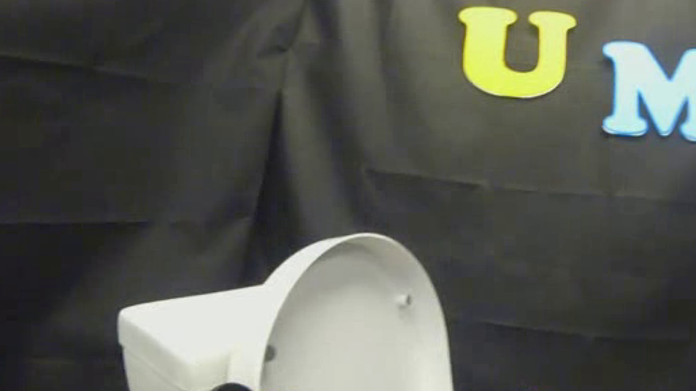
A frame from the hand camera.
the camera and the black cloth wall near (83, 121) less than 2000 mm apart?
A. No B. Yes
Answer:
B
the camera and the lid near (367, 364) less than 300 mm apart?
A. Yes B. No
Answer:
B
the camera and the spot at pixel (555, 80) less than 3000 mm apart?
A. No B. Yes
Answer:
B
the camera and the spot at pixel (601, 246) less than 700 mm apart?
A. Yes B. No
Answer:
B
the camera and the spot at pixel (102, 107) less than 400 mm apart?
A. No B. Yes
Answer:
A
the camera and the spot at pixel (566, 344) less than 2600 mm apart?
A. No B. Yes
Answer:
B
